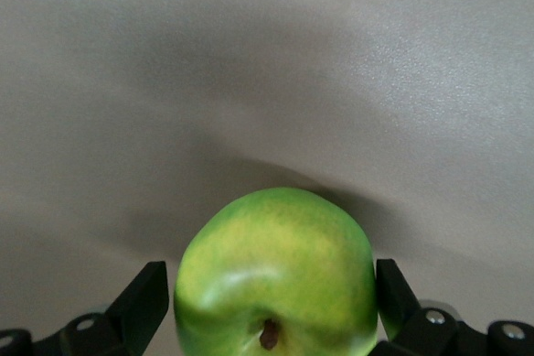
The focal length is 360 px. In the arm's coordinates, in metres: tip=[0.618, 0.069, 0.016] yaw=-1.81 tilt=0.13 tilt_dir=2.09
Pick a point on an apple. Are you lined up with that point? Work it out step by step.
Apple: at (276, 275)
Spot straight below the gripper: (271, 266)
Error right in the picture ≈ 0.008 m
Error up in the picture ≈ 0.025 m, ignoring height (the point only appears below the landing spot because of the viewpoint)
Picture right, in the arm's axes = (cos(yaw), sin(yaw)) = (cos(-1.81), sin(-1.81)) = (-0.237, -0.972)
Picture up, in the arm's axes = (-sin(yaw), cos(yaw)) = (0.972, -0.237)
Move = error right × picture right + error up × picture up = 0.008 × (-0.237, -0.972) + 0.025 × (0.972, -0.237) = (0.022, -0.014) m
Goal = tip + move = (0.618, 0.069) + (0.022, -0.014) = (0.640, 0.055) m
Distance to move = √(0.022² + (-0.014)²) = 0.026 m
Lined up (within 0.02 m)? 0.026 ≥ 0.02, so no
